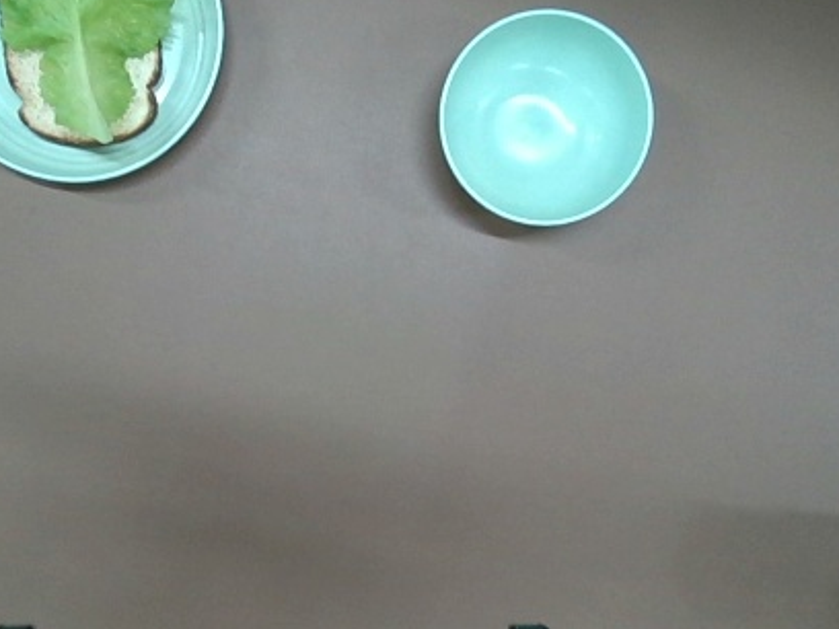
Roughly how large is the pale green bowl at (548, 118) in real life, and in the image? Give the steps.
Physical span ≈ 13.5 cm
Edge pixels: (546, 11), (546, 227)
Apparent span = 227 - 11 = 216 px
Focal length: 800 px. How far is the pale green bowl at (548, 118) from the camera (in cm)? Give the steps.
Distance = focal length * physical span / apparent span = 800 * 13.5 / 216 = 50.0 cm
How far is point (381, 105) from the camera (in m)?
0.545
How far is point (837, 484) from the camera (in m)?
0.572
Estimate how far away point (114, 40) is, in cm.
51.4
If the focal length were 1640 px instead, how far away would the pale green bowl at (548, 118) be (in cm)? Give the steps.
Distance = focal length * physical span / apparent span = 1640 * 13.5 / 216 = 102.5 cm
